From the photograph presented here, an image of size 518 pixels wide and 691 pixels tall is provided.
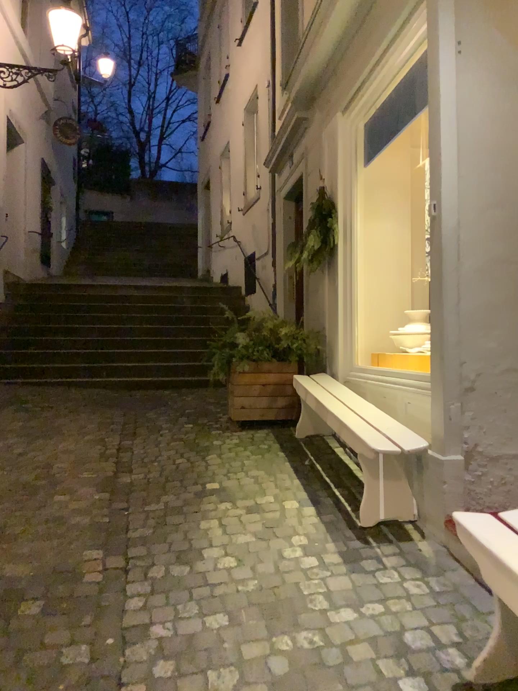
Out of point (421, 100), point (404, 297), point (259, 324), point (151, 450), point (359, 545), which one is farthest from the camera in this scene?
point (259, 324)

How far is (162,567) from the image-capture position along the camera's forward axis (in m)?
2.43

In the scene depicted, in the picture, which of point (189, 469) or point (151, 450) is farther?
point (151, 450)

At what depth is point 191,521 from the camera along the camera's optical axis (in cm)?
287

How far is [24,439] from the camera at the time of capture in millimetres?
4277

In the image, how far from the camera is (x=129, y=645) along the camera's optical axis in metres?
1.91

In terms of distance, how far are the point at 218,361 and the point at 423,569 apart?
8.93ft

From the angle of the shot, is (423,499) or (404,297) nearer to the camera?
(423,499)

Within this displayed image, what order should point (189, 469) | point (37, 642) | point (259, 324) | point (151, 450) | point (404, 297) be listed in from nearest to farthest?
1. point (37, 642)
2. point (189, 469)
3. point (151, 450)
4. point (404, 297)
5. point (259, 324)

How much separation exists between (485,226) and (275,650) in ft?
6.50

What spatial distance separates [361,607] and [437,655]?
1.12ft

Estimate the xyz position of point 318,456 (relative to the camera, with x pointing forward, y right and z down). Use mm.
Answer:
(3777, 403, 787)

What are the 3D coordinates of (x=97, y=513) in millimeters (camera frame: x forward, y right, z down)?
(2986, -847, 921)

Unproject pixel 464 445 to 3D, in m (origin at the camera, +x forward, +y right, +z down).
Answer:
(2.64, 0.96, 0.50)

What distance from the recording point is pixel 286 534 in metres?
2.68

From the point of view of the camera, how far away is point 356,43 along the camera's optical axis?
3.77 m

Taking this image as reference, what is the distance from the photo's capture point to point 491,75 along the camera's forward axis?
2660 mm

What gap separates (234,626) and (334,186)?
3.26 m

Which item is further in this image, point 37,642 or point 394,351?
point 394,351

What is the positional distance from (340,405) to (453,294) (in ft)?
3.60

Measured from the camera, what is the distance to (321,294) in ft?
15.1

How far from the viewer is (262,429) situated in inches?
177

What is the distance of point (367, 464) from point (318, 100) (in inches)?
122
